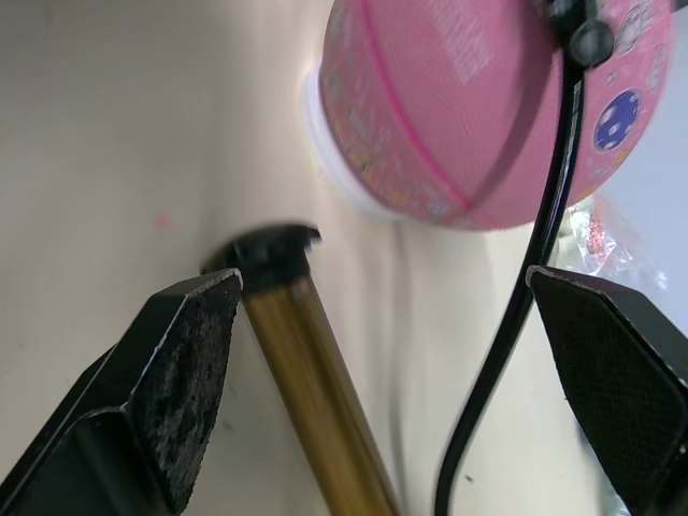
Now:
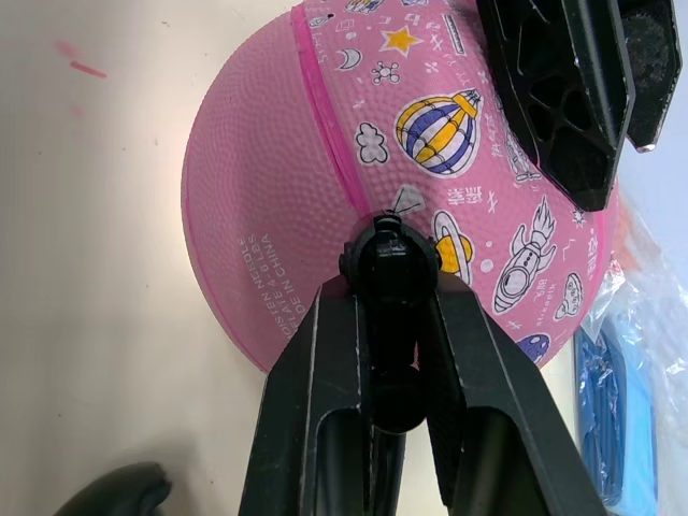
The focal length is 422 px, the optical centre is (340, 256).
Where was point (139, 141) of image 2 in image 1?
[249, 20]
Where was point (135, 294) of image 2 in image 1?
[248, 132]
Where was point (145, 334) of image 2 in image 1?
[254, 167]
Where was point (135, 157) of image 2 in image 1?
[247, 31]
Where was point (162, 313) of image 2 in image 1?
[267, 156]
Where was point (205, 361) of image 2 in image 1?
[298, 211]
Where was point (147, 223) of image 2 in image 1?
[256, 83]
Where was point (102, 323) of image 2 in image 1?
[224, 142]
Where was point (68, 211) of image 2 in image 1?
[200, 47]
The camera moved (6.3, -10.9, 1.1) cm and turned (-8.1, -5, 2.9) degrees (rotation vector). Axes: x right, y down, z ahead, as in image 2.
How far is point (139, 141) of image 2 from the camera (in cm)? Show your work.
In image 1: (249, 20)
Lens distortion: small
Without the rotation = (249, 20) rotated by (8.1, 5, -2.9) degrees = (266, -56)
Parallax in y = -56 - 141 = -197 px
Pixels from centre = -56 - 256 = -312 px
Depth = (focal length * move down - pixels from centre * move ahead) / parallax = (422 * (-10.9) - (-312) * 1.1) / (-197) = (-4599.8 - (-343.2)) / (-197) = -4256.6 / (-197) = 21.6 cm
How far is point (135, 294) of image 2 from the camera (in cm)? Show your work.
In image 1: (248, 132)
Lens distortion: small
Without the rotation = (248, 132) rotated by (8.1, 5, -2.9) degrees = (274, 71)
Parallax in y = 71 - 294 = -223 px
Pixels from centre = 71 - 256 = -185 px
Depth = (focal length * move down - pixels from centre * move ahead) / parallax = (422 * (-10.9) - (-185) * 1.1) / (-223) = (-4599.8 - (-203.5)) / (-223) = -4396.3 / (-223) = 19.7 cm
